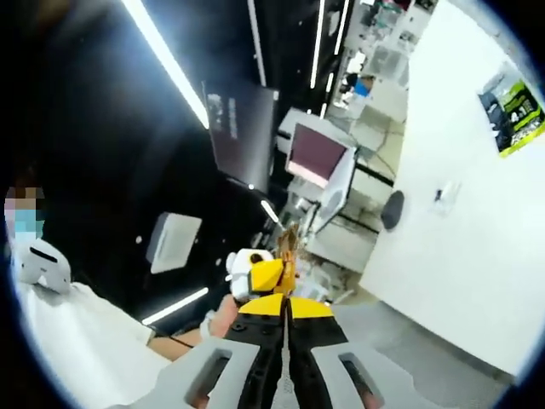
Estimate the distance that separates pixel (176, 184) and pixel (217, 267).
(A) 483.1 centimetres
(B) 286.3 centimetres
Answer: (B)
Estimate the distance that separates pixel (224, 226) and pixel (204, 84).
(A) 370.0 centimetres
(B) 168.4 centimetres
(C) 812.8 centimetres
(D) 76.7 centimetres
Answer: (A)
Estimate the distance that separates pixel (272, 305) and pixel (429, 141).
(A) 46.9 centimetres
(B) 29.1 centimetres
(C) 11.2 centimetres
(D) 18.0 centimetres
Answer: (A)
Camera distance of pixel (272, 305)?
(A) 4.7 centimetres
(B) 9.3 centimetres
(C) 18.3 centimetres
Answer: (B)
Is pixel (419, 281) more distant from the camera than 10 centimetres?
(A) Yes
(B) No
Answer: (A)
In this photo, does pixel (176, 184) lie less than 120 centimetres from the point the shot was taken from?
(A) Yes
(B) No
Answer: (B)
